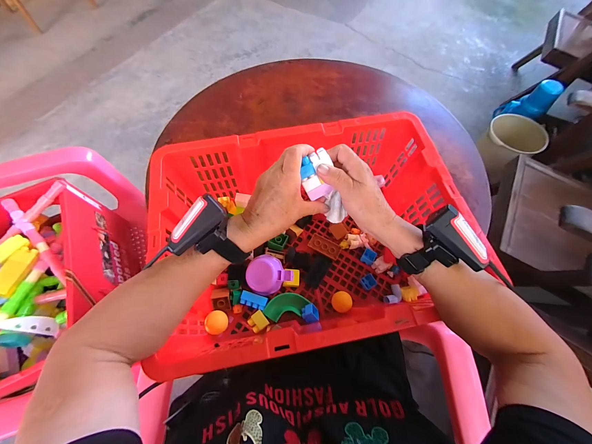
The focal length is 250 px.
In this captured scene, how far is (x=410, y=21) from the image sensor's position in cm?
162.2

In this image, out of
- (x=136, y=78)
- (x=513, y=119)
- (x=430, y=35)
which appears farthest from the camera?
(x=430, y=35)

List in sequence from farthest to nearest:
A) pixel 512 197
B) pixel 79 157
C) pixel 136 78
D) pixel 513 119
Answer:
1. pixel 136 78
2. pixel 513 119
3. pixel 512 197
4. pixel 79 157

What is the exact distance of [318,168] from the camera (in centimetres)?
31.3

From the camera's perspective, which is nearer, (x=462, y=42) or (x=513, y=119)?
(x=513, y=119)

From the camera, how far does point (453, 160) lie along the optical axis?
0.623 metres

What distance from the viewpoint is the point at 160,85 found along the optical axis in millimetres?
1461

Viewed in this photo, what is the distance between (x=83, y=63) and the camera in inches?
56.21

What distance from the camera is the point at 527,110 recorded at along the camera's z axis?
1.053 meters

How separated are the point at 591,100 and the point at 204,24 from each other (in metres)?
1.951

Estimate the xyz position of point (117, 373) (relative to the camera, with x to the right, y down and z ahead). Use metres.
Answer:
(-0.169, 0.143, 0.238)

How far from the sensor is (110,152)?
4.003 feet

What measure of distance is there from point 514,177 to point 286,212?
0.958 meters

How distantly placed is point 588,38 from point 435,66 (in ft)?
2.145

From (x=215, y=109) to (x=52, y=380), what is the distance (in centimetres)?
64.3

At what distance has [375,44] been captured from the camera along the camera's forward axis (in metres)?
1.496

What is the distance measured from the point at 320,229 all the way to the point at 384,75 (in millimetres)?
543

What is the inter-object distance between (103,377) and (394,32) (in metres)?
2.116

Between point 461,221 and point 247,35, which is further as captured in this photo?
point 247,35

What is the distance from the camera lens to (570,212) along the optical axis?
572 mm

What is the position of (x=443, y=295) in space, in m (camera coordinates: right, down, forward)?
(0.168, 0.083, 0.285)

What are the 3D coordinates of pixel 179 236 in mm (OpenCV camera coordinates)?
(-124, 16, 268)

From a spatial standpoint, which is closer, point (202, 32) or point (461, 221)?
point (461, 221)
